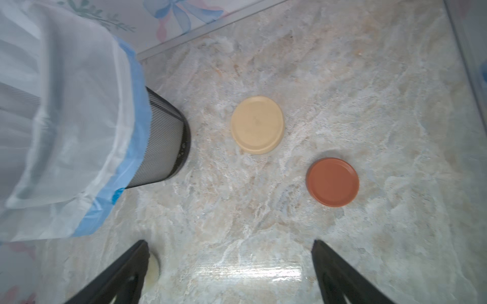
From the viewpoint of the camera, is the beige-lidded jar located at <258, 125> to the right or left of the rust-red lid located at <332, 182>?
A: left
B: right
A: left
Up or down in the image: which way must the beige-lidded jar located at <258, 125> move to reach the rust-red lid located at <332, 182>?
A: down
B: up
A: down
